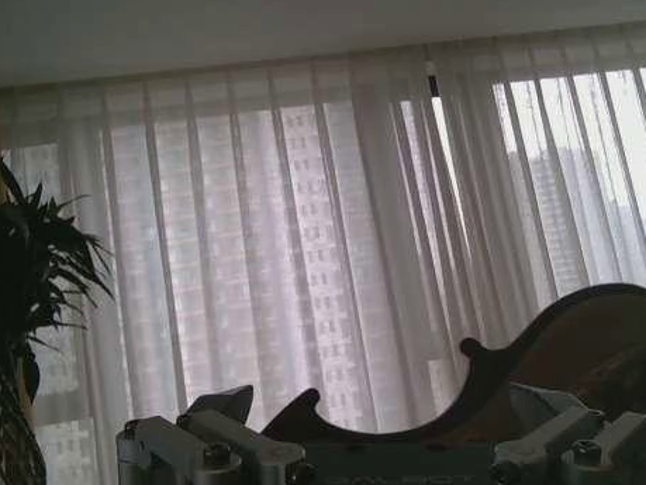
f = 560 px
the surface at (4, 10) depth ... 1839 millimeters
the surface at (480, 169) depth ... 2566 millimeters
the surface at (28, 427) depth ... 1624 millimeters
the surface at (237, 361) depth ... 2327 millimeters
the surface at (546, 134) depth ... 2611 millimeters
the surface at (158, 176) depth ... 2473 millimeters
